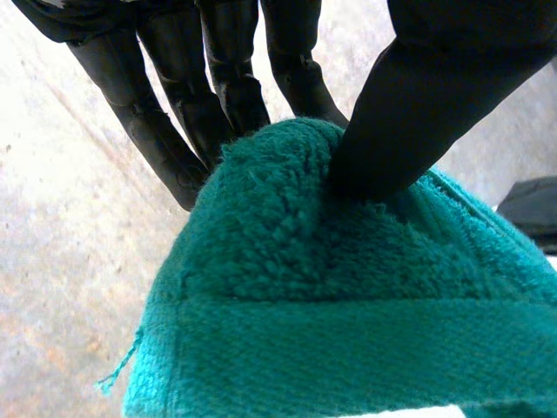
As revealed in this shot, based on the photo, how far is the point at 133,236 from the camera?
0.68m

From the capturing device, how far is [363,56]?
1026mm

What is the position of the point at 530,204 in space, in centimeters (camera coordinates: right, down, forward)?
(47.0, -1.4, 63.4)

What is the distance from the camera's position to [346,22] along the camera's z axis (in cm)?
102.6

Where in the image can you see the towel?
[348, 331]

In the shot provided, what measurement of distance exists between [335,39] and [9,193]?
35.17 inches

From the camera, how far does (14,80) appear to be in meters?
0.65

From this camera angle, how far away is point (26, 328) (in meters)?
0.58

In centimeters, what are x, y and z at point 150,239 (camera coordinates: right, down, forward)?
(-25.8, 5.6, 68.6)

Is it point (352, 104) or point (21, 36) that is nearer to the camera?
point (21, 36)

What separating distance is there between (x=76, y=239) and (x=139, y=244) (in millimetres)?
112

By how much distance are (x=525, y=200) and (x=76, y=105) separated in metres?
0.91

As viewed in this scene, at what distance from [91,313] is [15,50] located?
0.53 m

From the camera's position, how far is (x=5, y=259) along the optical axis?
23.14 inches

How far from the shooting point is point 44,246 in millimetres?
613

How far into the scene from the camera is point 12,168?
61.7cm

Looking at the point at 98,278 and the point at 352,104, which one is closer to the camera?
the point at 98,278
